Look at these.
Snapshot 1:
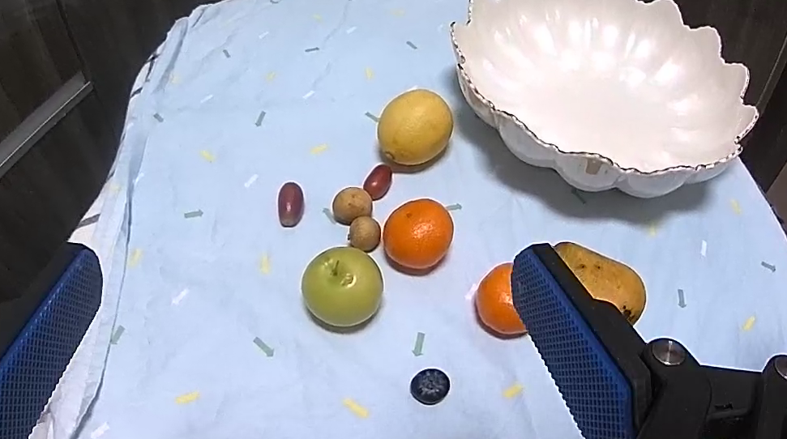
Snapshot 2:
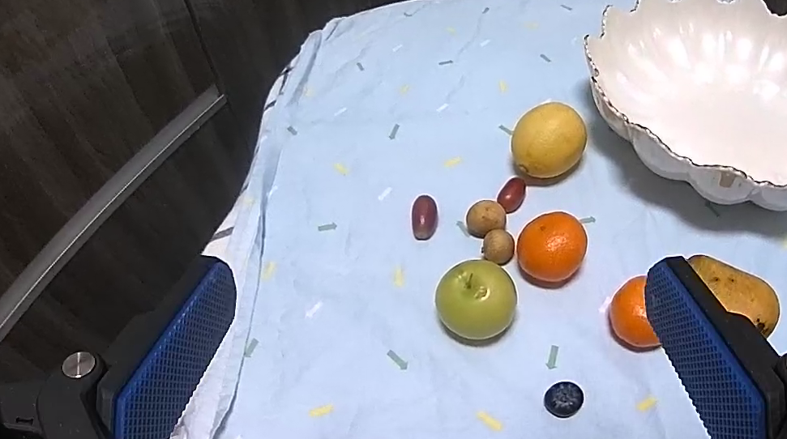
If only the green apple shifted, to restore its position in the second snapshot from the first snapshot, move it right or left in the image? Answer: Right
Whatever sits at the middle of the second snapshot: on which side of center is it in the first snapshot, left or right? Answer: Left
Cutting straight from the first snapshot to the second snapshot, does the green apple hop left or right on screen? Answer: Right
